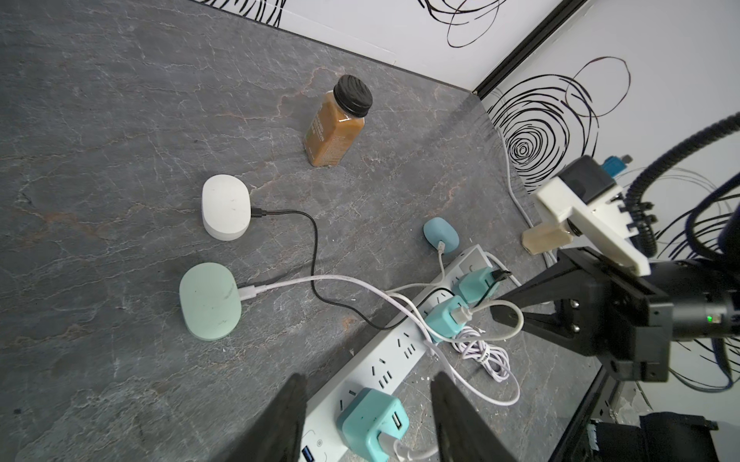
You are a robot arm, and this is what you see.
The brown bottle closer than 60 centimetres to the fingertips?

yes

The black cap closer than 50 centimetres to the fingertips?

yes

The dusty-blue case at pixel <441, 235> closer than 72 centimetres to the fingertips?

yes

The mint-green case at pixel <209, 300> closer than 7 centimetres to the fingertips?

no

The white case at pixel <225, 206> closer than 49 centimetres to the fingertips?

yes

